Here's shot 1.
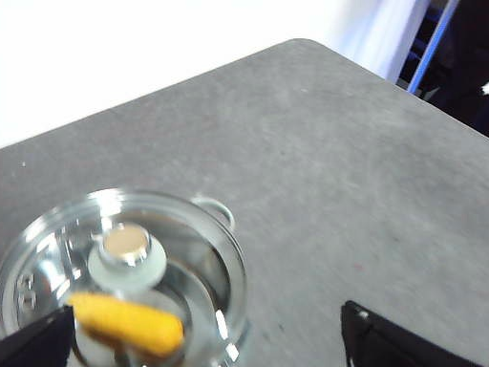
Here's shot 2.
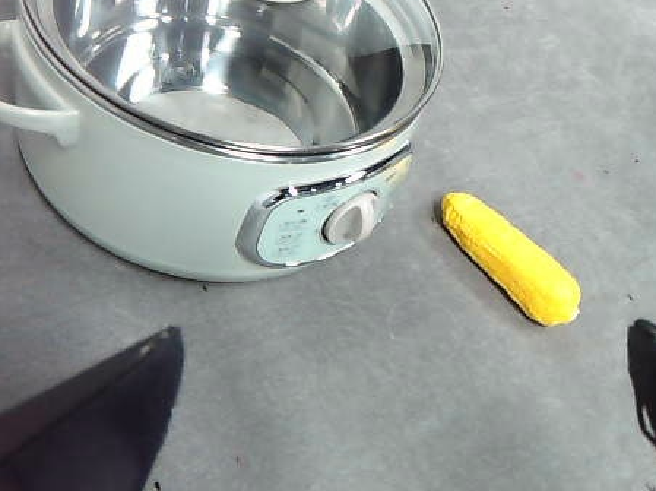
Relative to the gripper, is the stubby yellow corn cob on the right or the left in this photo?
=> right
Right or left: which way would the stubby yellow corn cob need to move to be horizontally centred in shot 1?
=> right
